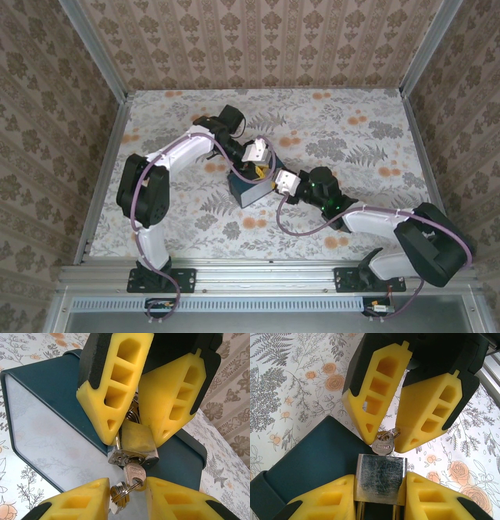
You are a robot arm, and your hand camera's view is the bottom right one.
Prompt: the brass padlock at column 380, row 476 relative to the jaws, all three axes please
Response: 0.1 cm right / 1.1 cm up / 0.6 cm back

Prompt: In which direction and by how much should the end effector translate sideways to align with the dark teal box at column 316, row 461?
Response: 4.3 cm left

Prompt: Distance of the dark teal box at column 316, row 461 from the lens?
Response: around 10.4 cm

